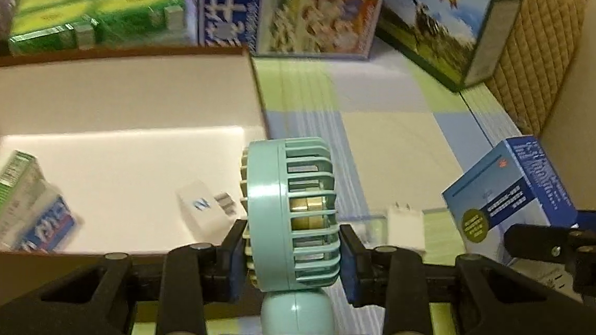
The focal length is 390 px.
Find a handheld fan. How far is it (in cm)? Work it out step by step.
Pixel: (291, 236)
Opposite edges: (245, 241), (338, 235)
Apparent size = sqrt((338 - 245)^2 + (241 - 235)^2) = 93 px
True size: about 3.1 cm
Distance = focal length * true size / apparent size = 390 * 3.1 / 93 = 13.0 cm
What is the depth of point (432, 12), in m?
0.59
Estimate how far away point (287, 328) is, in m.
0.12
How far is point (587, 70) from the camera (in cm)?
82.7
